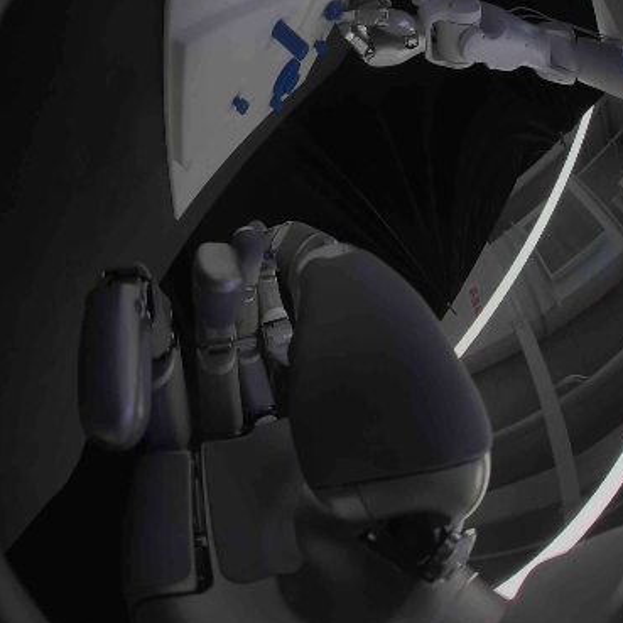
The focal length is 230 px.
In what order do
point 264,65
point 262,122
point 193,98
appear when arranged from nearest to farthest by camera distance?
point 193,98 < point 264,65 < point 262,122

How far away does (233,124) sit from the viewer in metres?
0.247

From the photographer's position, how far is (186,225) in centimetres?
32.4

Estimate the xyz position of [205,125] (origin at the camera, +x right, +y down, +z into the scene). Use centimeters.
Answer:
(-9.8, -13.1, 16.3)

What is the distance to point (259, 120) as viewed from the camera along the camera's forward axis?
33.4cm

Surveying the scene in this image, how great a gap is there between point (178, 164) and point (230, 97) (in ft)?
0.246

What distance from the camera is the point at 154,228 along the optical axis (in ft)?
0.741

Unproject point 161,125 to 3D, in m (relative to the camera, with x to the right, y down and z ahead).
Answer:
(-0.122, -0.114, 0.133)

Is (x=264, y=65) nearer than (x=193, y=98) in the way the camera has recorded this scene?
No

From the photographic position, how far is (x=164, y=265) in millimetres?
324

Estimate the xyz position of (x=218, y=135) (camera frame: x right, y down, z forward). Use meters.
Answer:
(-0.115, -0.168, 0.228)

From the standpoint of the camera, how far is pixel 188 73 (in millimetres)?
99

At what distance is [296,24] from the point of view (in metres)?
0.186

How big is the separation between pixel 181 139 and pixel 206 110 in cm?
3.1

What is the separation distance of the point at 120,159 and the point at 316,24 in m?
0.317

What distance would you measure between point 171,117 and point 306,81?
0.458m

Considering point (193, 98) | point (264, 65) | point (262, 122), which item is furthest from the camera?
point (262, 122)

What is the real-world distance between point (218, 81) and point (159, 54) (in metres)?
0.060

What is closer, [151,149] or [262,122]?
[151,149]

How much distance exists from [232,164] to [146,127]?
27.3cm

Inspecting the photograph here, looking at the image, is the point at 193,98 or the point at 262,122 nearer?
the point at 193,98

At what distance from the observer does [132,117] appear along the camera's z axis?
0.099m

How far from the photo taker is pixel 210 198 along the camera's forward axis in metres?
0.366
